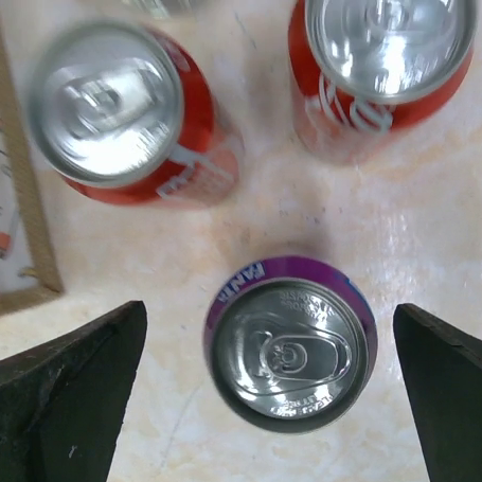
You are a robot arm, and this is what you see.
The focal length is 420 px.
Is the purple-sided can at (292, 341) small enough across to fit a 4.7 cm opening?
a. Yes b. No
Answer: b. No
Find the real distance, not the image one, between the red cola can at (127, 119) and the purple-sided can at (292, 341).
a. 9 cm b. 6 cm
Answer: a. 9 cm
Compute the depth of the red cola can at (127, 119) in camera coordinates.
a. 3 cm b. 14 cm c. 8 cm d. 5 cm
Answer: b. 14 cm
